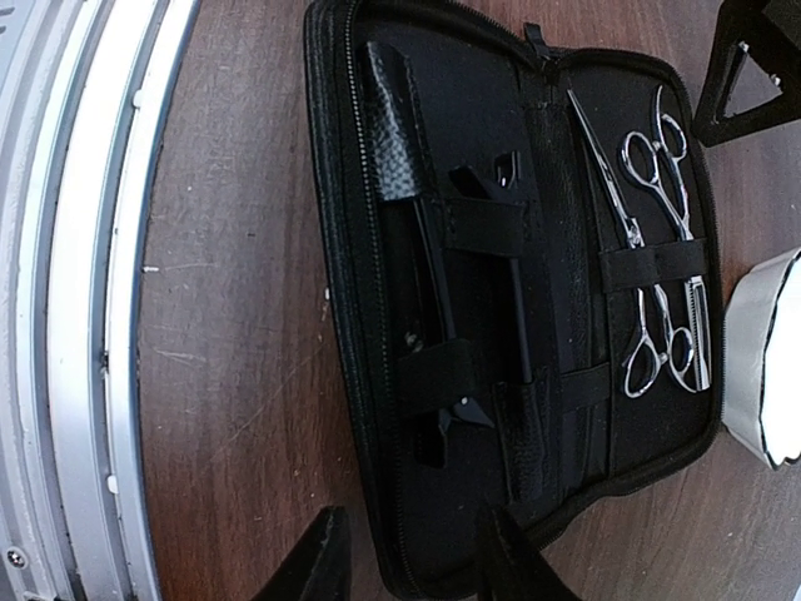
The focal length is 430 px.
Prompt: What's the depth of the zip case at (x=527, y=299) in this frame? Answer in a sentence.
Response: The zip case at (x=527, y=299) sits 0.155 metres from the camera.

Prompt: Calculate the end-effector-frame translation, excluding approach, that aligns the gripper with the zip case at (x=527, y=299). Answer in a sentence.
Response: To line the gripper up with the zip case at (x=527, y=299), it should move 0.043 metres right and 0.024 metres up.

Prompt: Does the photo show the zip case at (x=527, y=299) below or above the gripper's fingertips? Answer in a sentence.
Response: The zip case at (x=527, y=299) appears above the gripper's fingertips in the photo.

